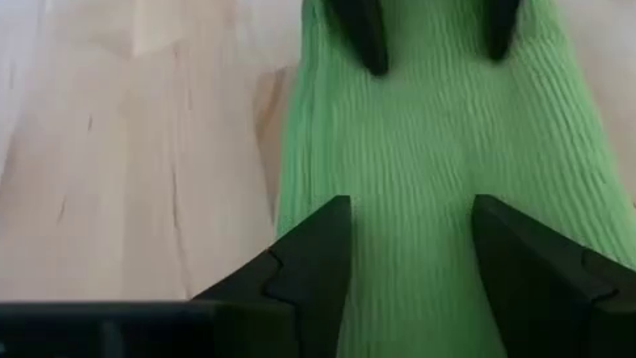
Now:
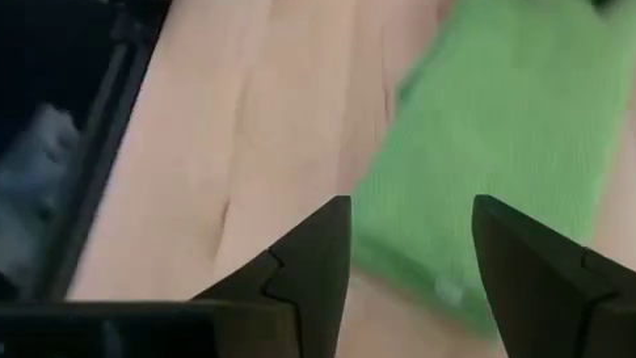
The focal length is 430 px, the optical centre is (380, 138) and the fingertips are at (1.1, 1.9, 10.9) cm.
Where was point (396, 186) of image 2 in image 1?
out of view
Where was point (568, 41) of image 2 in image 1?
[472, 110]
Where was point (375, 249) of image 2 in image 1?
out of view
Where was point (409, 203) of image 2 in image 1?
out of view
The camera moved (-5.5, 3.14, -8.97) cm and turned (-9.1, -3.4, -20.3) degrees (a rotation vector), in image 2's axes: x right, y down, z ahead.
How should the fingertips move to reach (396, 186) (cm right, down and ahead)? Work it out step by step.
In image 1: out of view, so can't triangulate
Depth ≈ 16.5 cm
Right of the camera = (x − centre x) × depth ÷ focal length = (396 − 380) × 16.5 ÷ 430 = 0.6 cm
Down from the camera = (y − centre y) × depth ÷ focal length = (186 − 138) × 16.5 ÷ 430 = 1.8 cm
Offset = (right, down, depth) − fingertips = (0.6, 1.8, 16.5) − (1.1, 1.9, 10.9) = (-0.5, -0.1, 5.6) cm
Between the fingers? no
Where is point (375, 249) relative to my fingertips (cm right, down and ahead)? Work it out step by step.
In image 1: out of view, so can't triangulate
Depth ≈ 16.1 cm
Right of the camera = (x − centre x) × depth ÷ focal length = (375 − 380) × 16.1 ÷ 430 = -0.2 cm
Down from the camera = (y − centre y) × depth ÷ focal length = (249 − 138) × 16.1 ÷ 430 = 4.2 cm
Offset = (right, down, depth) − fingertips = (-0.2, 4.2, 16.1) − (1.1, 1.9, 10.9) = (-1.3, 2.3, 5.2) cm
Between the fingers? no
